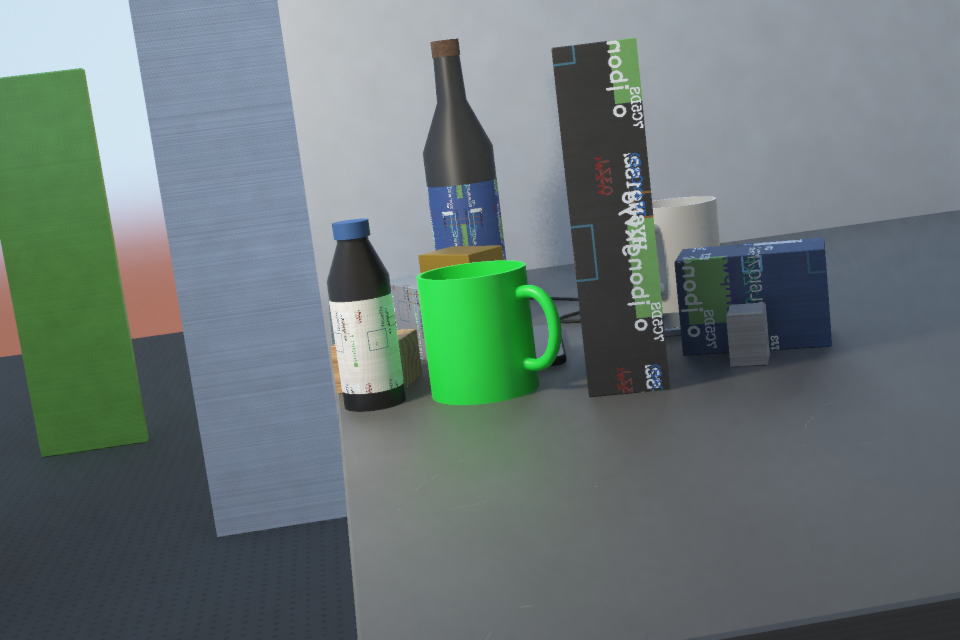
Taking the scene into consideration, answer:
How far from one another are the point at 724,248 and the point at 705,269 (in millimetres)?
53

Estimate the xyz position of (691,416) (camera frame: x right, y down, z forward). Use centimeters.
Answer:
(15.1, 6.9, 90.9)

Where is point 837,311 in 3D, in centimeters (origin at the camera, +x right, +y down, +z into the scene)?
(33.9, -0.8, 120.5)

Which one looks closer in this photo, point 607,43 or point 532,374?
point 607,43

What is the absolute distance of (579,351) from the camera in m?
1.169

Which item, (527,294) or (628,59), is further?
(527,294)

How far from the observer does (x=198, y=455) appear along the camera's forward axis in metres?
3.503

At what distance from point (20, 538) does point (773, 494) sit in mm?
2583

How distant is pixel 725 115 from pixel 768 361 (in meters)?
0.748

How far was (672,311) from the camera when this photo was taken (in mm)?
1297

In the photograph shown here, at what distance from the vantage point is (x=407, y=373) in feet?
3.653

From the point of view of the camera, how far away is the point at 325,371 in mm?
2757

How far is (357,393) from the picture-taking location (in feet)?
3.410

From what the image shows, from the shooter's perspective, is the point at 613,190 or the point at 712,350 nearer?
the point at 613,190

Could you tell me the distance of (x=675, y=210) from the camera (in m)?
1.275

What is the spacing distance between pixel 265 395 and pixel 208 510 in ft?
1.369

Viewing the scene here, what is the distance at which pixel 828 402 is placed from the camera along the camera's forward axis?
902 mm
